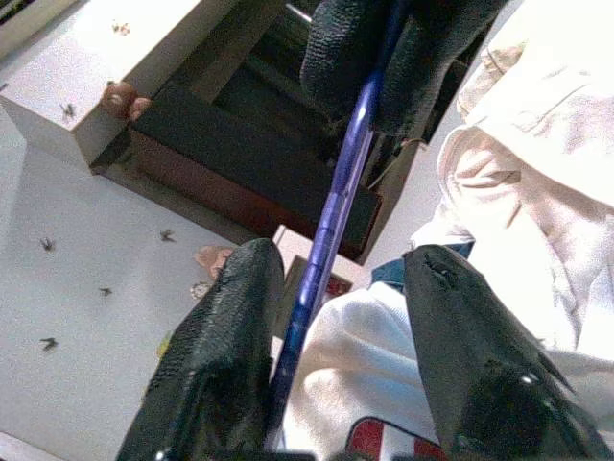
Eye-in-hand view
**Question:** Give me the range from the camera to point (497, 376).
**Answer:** About 6.0 centimeters from the camera.

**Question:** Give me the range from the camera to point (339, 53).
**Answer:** About 9.5 centimeters from the camera.

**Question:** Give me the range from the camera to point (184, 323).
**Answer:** About 6.8 centimeters from the camera.

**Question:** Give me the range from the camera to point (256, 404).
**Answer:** About 6.7 centimeters from the camera.

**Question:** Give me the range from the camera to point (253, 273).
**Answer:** About 8.0 centimeters from the camera.

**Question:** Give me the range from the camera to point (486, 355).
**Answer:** About 6.2 centimeters from the camera.

